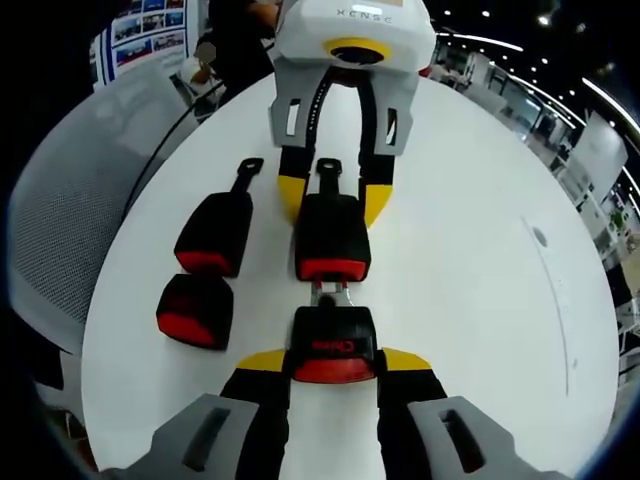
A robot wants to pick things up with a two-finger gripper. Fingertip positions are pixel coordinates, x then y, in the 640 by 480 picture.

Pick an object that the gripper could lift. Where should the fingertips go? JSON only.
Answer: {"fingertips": [[173, 262], [260, 263]]}

